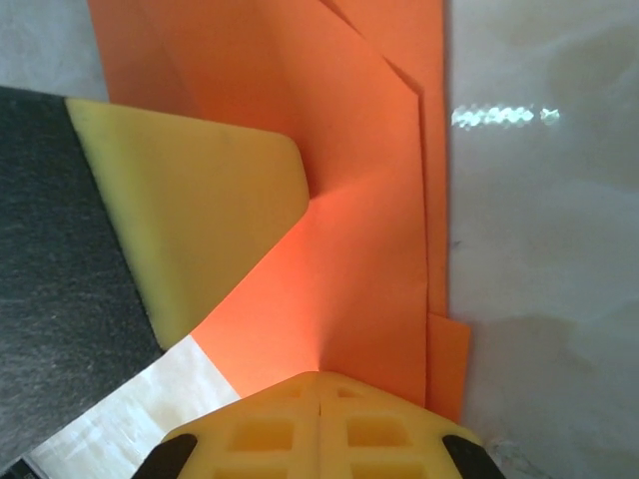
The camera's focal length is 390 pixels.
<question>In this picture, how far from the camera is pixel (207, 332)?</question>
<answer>Roughly 12.0cm.</answer>
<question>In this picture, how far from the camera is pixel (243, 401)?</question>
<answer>Roughly 7.5cm.</answer>
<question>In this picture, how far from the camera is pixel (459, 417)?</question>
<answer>Roughly 7.8cm.</answer>
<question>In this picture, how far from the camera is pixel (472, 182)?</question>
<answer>Roughly 6.4cm.</answer>
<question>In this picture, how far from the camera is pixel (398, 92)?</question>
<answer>Roughly 6.5cm.</answer>
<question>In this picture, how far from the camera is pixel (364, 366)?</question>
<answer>Roughly 8.7cm.</answer>
